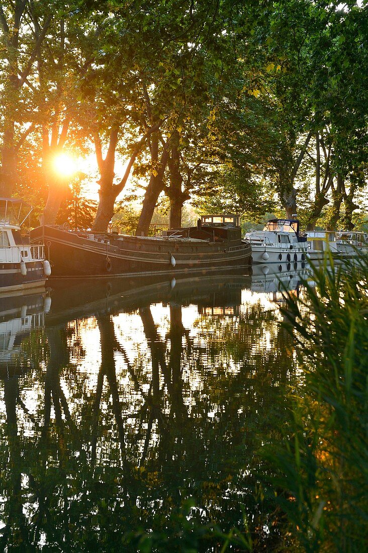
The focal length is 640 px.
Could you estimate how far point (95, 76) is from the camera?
33.2 feet

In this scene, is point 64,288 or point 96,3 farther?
point 64,288

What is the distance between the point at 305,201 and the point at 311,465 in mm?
57426

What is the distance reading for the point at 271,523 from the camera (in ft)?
12.7

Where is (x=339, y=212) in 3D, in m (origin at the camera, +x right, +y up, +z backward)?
(12.99, 5.31, -53.28)

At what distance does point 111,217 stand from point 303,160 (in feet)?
85.1

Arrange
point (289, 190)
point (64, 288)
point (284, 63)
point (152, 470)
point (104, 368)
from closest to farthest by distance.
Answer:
1. point (152, 470)
2. point (104, 368)
3. point (284, 63)
4. point (64, 288)
5. point (289, 190)

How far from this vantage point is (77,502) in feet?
13.9

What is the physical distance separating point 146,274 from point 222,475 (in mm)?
29388

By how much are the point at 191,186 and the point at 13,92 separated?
1603 centimetres

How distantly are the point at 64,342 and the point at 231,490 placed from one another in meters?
7.39

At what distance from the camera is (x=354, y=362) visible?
10.8 ft

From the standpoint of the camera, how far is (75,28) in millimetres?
29094

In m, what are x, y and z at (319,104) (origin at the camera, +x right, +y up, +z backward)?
(2.67, 3.39, -12.58)

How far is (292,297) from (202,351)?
6.68 metres

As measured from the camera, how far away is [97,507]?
4152 mm

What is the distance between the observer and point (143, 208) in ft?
120

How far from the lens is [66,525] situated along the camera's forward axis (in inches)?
154

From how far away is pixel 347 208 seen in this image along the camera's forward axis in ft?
169

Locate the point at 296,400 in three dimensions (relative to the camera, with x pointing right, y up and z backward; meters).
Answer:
(1.00, -1.09, -5.63)

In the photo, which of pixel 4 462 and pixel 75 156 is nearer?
pixel 4 462

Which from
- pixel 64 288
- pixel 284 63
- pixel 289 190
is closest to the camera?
pixel 284 63

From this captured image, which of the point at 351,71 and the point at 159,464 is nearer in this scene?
the point at 159,464
